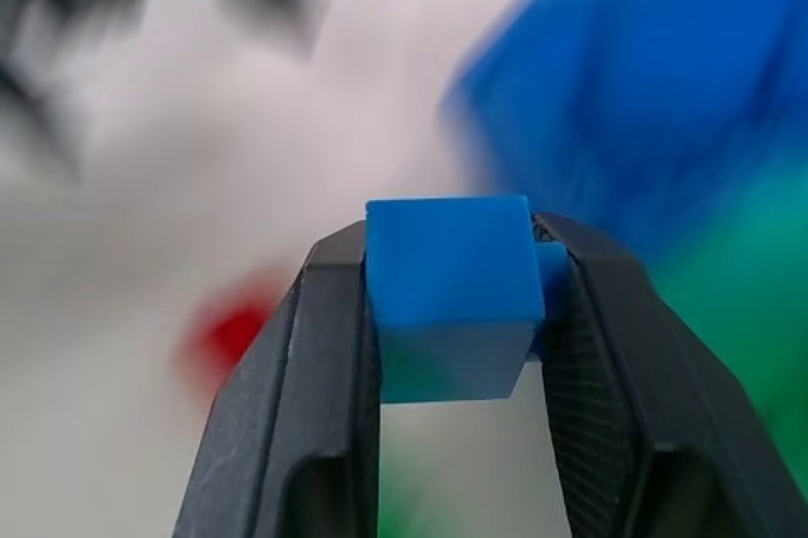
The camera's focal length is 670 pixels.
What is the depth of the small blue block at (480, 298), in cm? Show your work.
Actual span ≈ 2.0 cm
Edge pixels: (368, 303), (545, 296)
Apparent span = √((545 - 368)² + (303 - 296)²) = 177 px
Depth = focal length · actual span / apparent span = 670 · 2.0 / 177 = 7.6 cm
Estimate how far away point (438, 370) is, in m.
0.086
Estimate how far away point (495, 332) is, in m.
0.076
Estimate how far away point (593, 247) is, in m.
0.081
